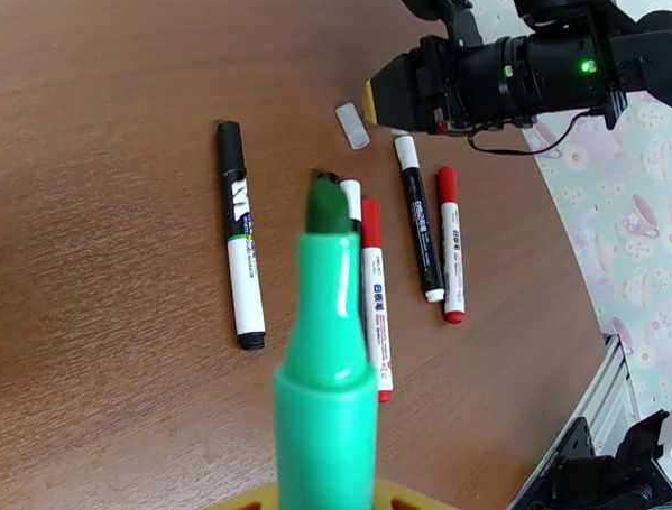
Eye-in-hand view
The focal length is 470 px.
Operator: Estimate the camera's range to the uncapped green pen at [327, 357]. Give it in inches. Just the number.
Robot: 2.4
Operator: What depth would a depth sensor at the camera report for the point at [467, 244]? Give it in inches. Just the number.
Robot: 16.9
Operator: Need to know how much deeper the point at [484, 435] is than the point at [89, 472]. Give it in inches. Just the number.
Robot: 6.9
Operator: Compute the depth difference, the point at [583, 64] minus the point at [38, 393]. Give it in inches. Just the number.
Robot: 2.1
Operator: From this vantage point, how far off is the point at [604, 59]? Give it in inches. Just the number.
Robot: 9.2
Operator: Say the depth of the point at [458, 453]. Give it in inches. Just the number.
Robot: 13.5
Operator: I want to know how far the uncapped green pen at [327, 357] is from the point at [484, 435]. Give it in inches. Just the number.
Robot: 14.2
